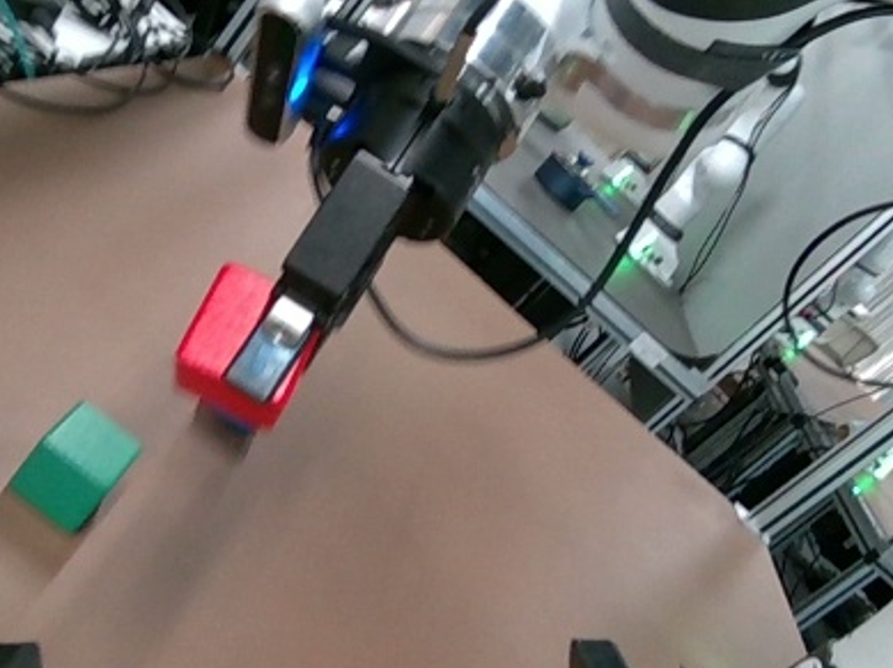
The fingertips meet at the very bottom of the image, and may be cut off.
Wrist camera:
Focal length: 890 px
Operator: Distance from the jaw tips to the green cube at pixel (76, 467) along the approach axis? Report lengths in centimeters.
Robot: 35.4 cm
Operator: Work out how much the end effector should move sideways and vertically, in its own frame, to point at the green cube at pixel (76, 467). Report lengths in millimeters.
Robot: Left: 160 mm; down: 54 mm
